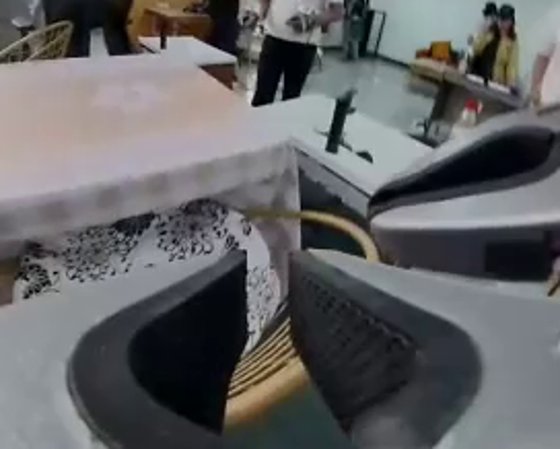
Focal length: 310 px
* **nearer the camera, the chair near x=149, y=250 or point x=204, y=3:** the chair near x=149, y=250
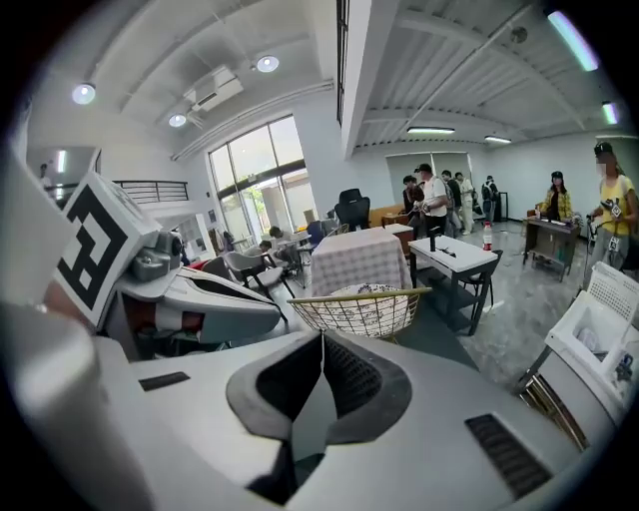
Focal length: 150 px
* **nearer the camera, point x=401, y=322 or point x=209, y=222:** point x=401, y=322
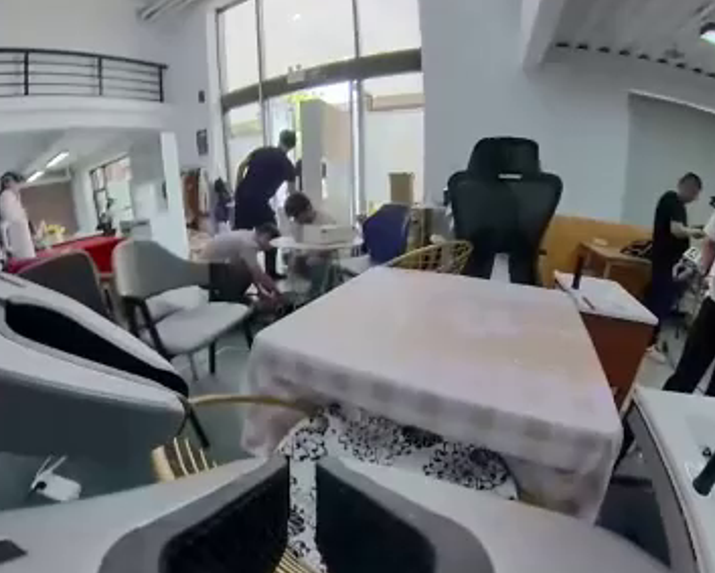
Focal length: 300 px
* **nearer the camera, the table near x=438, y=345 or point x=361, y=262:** the table near x=438, y=345
